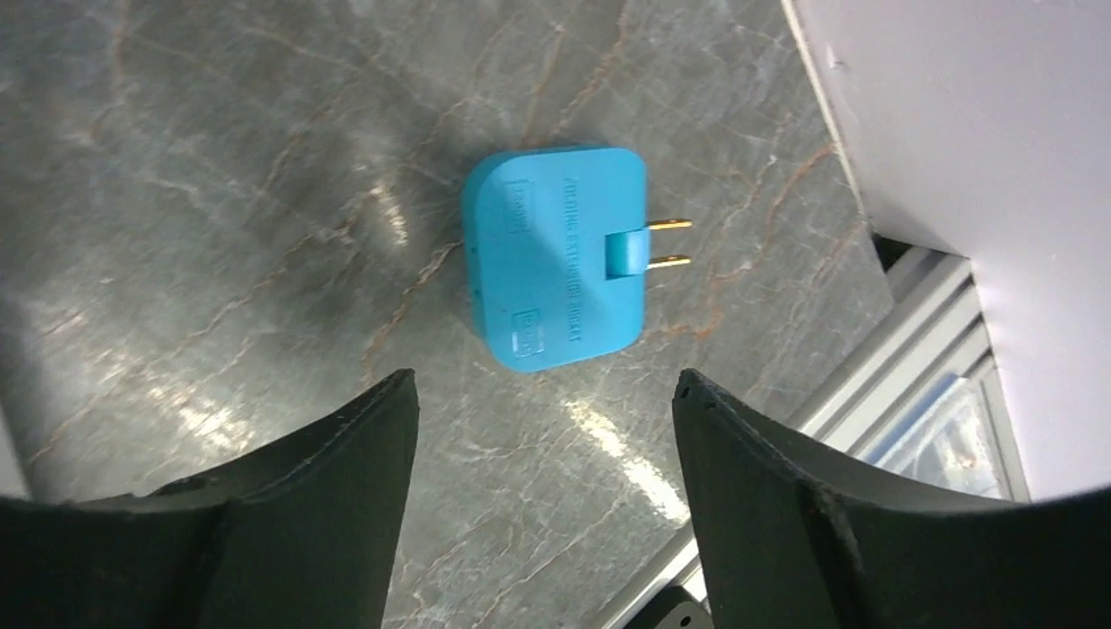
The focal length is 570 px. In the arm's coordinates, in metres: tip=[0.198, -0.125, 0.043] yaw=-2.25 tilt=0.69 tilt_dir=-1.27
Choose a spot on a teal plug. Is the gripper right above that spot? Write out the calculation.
Teal plug: at (557, 256)
Spot straight below the gripper: (515, 349)
Offset right in the picture ~ 0.014 m
Offset up in the picture ~ 0.028 m
Picture right, in the arm's axes = (cos(yaw), sin(yaw)) = (cos(-2.25), sin(-2.25)) = (-0.628, -0.778)
Picture up, in the arm's axes = (-sin(yaw), cos(yaw)) = (0.778, -0.628)
Move = offset right * picture right + offset up * picture up = 0.014 * (-0.628, -0.778) + 0.028 * (0.778, -0.628) = (0.013, -0.028) m
Target = tip + move = (0.198, -0.125) + (0.013, -0.028) = (0.211, -0.153) m
Length of the move = sqrt(0.013**2 + (-0.028)**2) = 0.031 m
Lined up (within 0.02 m)? 0.031 >= 0.02, so no
